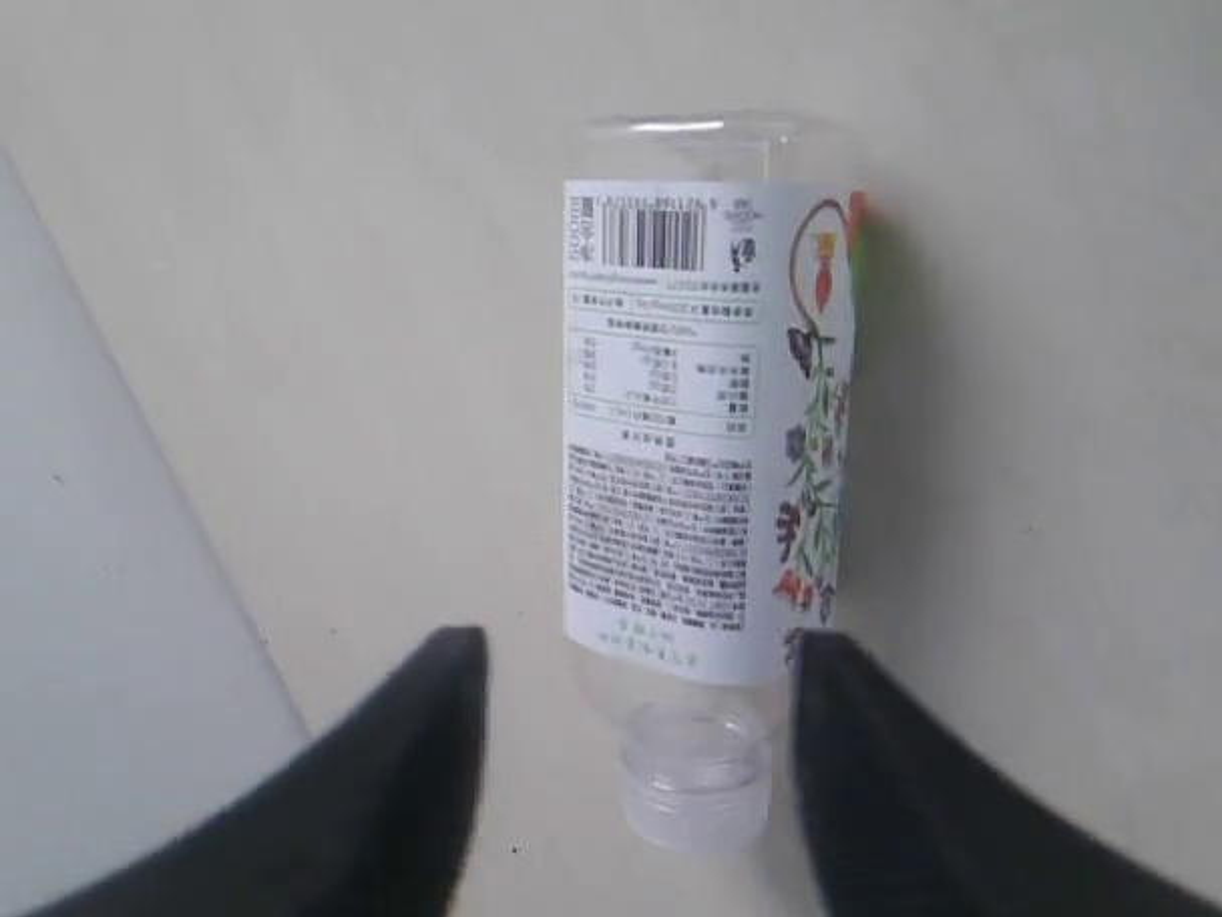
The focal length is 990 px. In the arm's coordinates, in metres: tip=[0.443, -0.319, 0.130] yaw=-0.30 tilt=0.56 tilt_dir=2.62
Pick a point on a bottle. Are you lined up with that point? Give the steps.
Bottle: at (702, 445)
Going straight down, the gripper lands at: (964, 446)
Error right in the image ≈ -0.041 m
Error up in the image ≈ 0.007 m
Image right, in the arm's axes = (cos(yaw), sin(yaw)) = (cos(-0.30), sin(-0.30)) = (0.955, -0.296)
Image up, in the arm's axes = (-sin(yaw), cos(yaw)) = (0.296, 0.955)
Move = error right · image right + error up · image up = -0.041 · (0.955, -0.296) + 0.007 · (0.296, 0.955) = (-0.037, 0.019) m
New position = tip + move = (0.443, -0.319) + (-0.037, 0.019) = (0.406, -0.300) m
Length of the move = √((-0.037)² + 0.019²) = 0.042 m
Lined up (within 0.02 m)? 0.042 ≥ 0.02, so no
